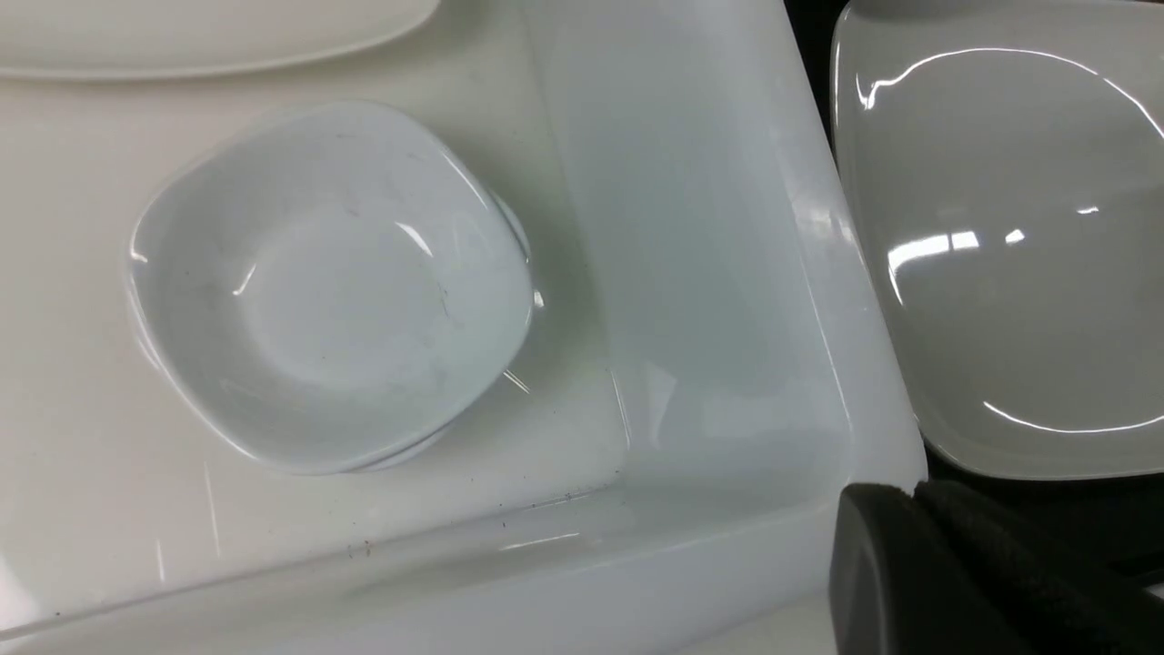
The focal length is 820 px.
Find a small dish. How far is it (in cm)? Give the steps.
Pixel: (336, 291)
Opposite edges: (191, 406), (465, 168)
Span in pixels = √((465 − 191)² + (406 − 168)²) = 363 px
Physical span ≈ 12.5 cm
Distance from the camera = focal length × physical span ÷ span in pixels = 820 × 12.5 ÷ 363 = 28.2 cm
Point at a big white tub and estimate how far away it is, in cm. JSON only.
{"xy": [709, 274], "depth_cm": 25.7}
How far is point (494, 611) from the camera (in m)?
0.179
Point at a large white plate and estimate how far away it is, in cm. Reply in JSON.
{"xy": [999, 274], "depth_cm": 39.9}
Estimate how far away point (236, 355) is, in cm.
28.3
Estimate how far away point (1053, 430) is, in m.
0.378
